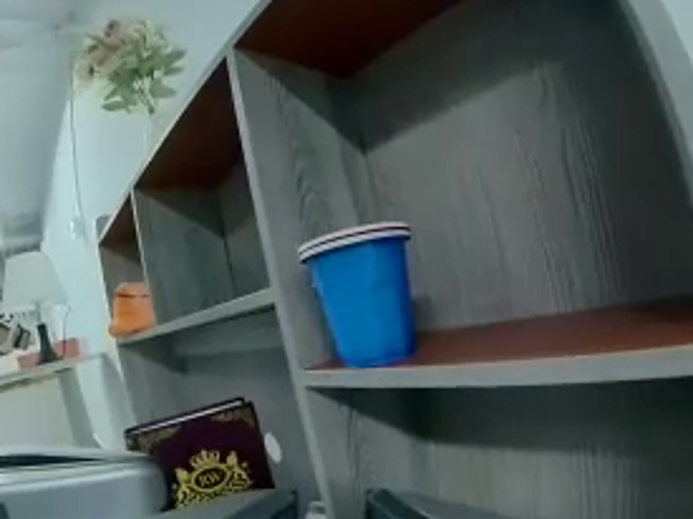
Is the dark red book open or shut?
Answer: The dark red book is shut.
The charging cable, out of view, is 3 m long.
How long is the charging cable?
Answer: 3 m long
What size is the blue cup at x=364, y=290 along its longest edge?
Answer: 3.5 inches
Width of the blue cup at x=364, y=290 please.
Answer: 2.3 inches
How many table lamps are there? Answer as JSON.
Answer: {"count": 1}
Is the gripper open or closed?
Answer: The gripper is open.
